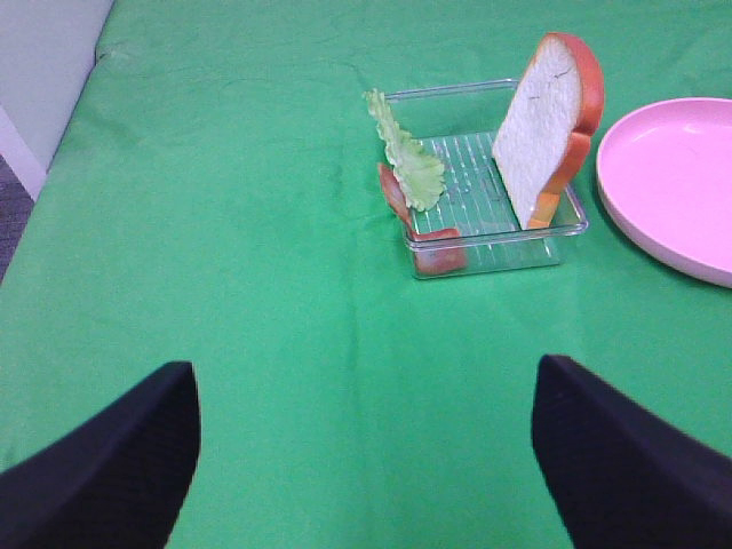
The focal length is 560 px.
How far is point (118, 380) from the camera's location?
0.403 metres

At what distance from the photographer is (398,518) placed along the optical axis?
0.334 meters

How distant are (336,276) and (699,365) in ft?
0.866

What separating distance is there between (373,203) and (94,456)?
0.432 m

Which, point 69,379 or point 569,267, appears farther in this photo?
point 569,267

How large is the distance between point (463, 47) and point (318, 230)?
321 mm

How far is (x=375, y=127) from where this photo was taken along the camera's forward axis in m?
0.575

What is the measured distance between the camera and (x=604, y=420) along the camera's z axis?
91mm

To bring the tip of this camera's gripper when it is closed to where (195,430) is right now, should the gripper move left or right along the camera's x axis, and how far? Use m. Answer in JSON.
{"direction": "left", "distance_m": 0.035}

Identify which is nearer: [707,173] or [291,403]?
[291,403]

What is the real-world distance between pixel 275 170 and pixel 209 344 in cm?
19.2

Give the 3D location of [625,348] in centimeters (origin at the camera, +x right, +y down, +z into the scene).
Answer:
(18.2, 6.9, 39.7)

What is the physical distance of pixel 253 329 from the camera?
424 mm

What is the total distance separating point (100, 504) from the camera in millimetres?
78

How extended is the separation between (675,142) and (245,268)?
401 mm

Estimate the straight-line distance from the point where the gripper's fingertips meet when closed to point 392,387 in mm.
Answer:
275

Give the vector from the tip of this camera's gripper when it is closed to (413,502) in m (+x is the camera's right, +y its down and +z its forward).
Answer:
(0.030, 0.119, 0.218)

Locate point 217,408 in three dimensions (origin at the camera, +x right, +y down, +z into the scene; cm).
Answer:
(-9.9, 10.8, 38.5)

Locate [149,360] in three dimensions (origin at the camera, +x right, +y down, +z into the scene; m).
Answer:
(-0.156, 0.081, 0.411)

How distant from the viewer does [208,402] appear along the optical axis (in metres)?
0.388

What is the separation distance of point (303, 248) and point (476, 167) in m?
0.180

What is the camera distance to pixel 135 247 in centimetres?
48.4

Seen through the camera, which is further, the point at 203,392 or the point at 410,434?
the point at 203,392

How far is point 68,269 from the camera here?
472 millimetres

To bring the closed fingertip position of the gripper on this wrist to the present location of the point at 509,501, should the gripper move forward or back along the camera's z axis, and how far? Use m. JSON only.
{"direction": "forward", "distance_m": 0.216}

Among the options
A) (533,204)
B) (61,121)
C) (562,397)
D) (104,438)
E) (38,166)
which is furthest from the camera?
(61,121)

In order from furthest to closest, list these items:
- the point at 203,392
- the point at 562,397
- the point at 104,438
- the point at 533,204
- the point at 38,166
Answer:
the point at 38,166 → the point at 533,204 → the point at 203,392 → the point at 562,397 → the point at 104,438
